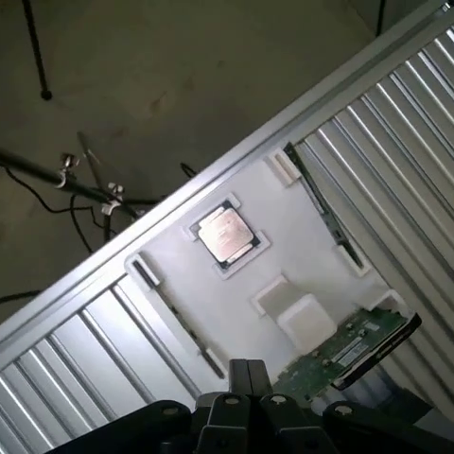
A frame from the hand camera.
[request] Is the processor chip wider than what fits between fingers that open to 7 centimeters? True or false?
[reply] false
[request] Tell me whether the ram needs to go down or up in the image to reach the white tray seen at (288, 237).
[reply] up
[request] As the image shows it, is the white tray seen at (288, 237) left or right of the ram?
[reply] right
